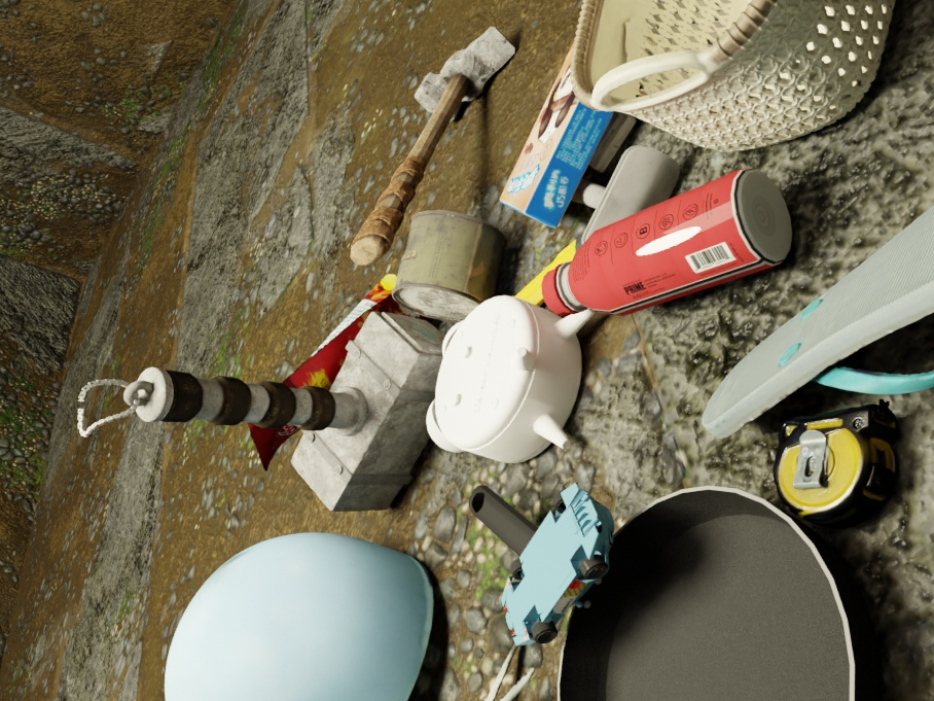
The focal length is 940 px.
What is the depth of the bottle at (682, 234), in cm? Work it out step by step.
Edge pixels: (542, 290), (788, 208)
Real size ≈ 17.1 cm
Apparent size = sqrt((788 - 542)^2 + (290 - 208)^2) = 259 px
Distance from the camera = focal length * real size / apparent size = 940 * 17.1 / 259 = 62.1 cm
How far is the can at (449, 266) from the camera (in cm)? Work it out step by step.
Edge pixels: (460, 213), (437, 320)
Real size ≈ 9.7 cm
Apparent size = sqrt((460 - 437)^2 + (320 - 213)^2) = 109 px
Distance from the camera = focal length * real size / apparent size = 940 * 9.7 / 109 = 83.7 cm
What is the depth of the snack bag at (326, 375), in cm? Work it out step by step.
Edge pixels: (395, 281), (255, 447)
Real size ≈ 20.8 cm
Apparent size = sqrt((395 - 255)^2 + (447 - 281)^2) = 217 px
Distance from the camera = focal length * real size / apparent size = 940 * 20.8 / 217 = 90.1 cm
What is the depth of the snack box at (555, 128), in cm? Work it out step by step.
Edge pixels: (571, 52), (501, 201)
Real size ≈ 13.4 cm
Apparent size = sqrt((571 - 501)^2 + (201 - 52)^2) = 165 px
Distance from the camera = focal length * real size / apparent size = 940 * 13.4 / 165 = 76.3 cm
